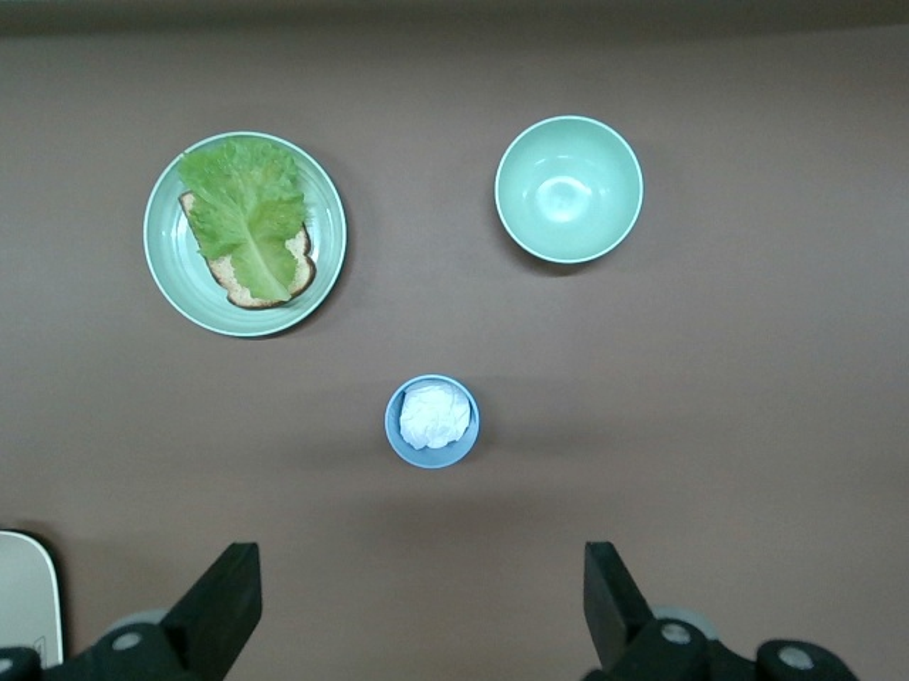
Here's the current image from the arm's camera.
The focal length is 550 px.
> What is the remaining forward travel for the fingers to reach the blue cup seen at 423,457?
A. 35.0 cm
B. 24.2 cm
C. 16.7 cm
A
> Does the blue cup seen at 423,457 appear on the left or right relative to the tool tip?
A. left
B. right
A
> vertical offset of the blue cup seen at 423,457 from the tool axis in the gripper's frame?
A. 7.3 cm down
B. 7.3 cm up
A
